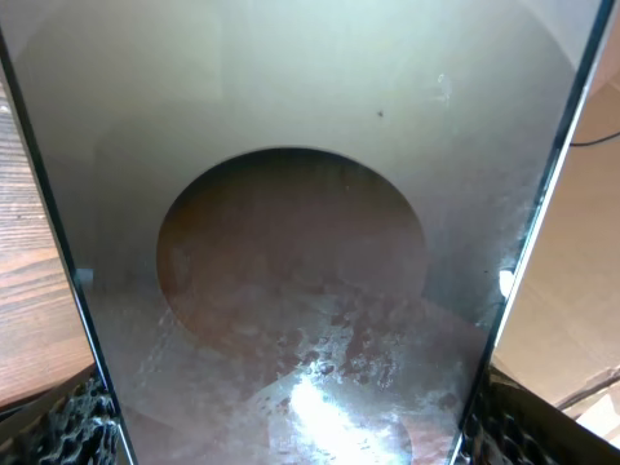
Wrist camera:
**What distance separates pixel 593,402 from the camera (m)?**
About 0.910 metres.

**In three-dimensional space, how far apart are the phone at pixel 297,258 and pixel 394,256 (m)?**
About 0.019 metres.

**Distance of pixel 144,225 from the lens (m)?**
About 0.078 metres.

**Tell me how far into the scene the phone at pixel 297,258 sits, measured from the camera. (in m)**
About 0.084 metres.

